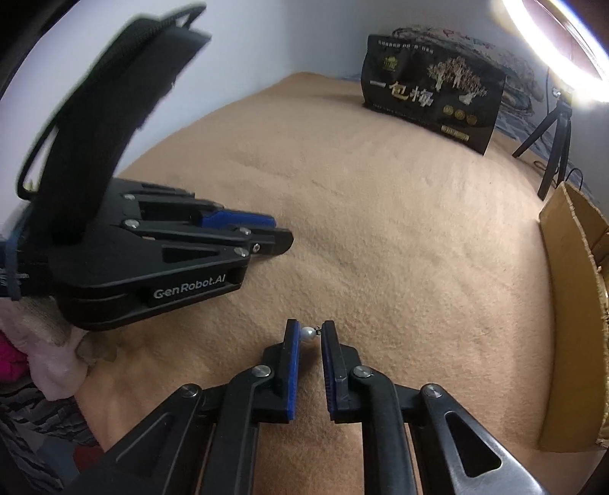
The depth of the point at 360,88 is 0.421m.
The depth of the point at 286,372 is 0.075m.
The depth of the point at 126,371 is 0.118m.
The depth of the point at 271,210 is 0.191m.
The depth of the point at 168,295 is 0.069m.
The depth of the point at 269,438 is 0.099m.
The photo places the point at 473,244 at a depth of 0.159m.
